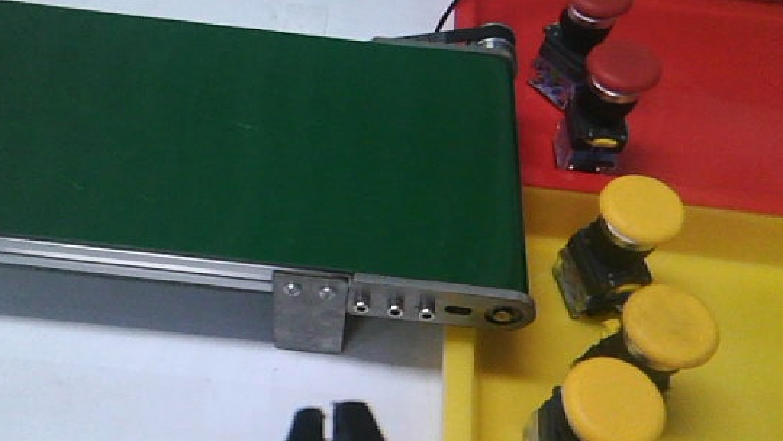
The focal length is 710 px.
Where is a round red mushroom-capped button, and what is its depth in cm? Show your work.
Pixel: (621, 66)
Opposite edges: (587, 66), (660, 66)
Apparent span = 660 - 587 = 73 px
Actual span ≈ 3.7 cm
Depth = focal length · actual span / apparent span = 710 · 3.7 / 73 = 36.0 cm
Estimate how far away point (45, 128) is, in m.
0.34
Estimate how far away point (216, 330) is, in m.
0.36
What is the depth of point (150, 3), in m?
0.50
